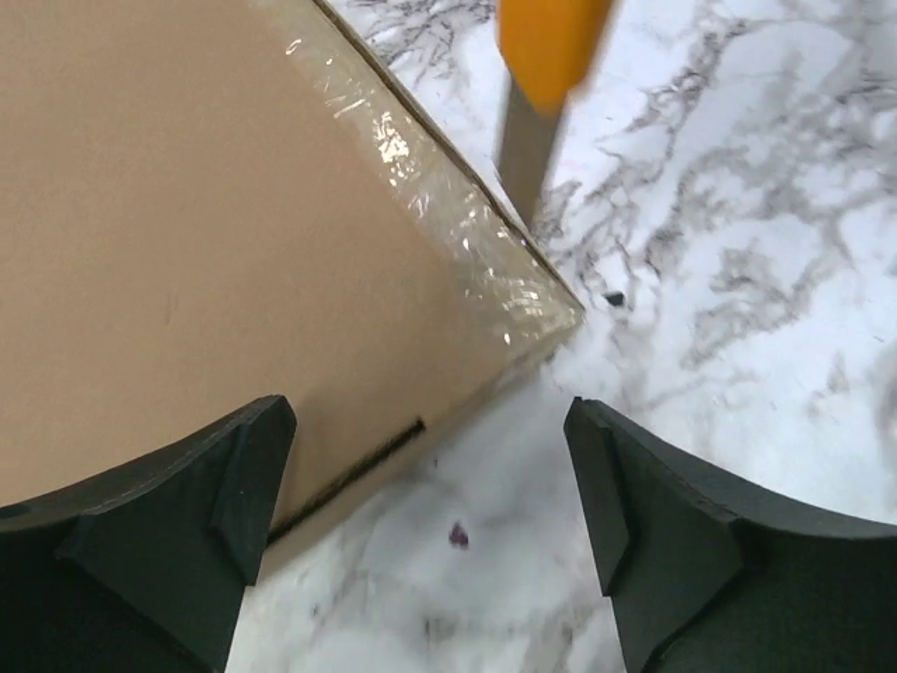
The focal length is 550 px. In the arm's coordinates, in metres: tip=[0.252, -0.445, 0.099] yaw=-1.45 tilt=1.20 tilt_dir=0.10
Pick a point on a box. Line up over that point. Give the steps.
Box: at (241, 223)
Going straight down, the gripper lands at: (427, 424)
Gap right in the image ≈ -0.063 m
Gap up in the image ≈ 0.066 m
Image right, in the arm's axes = (cos(yaw), sin(yaw)) = (cos(-1.45), sin(-1.45)) = (0.121, -0.993)
Image up, in the arm's axes = (-sin(yaw), cos(yaw)) = (0.993, 0.121)
Move = gap right · image right + gap up · image up = -0.063 · (0.121, -0.993) + 0.066 · (0.993, 0.121) = (0.058, 0.071) m
Target = tip + move = (0.252, -0.445) + (0.058, 0.071) = (0.310, -0.374) m
Length of the move = √(0.058² + 0.071²) = 0.092 m
Lined up before the move (within 0.02 m)? 0.092 ≥ 0.02, so no
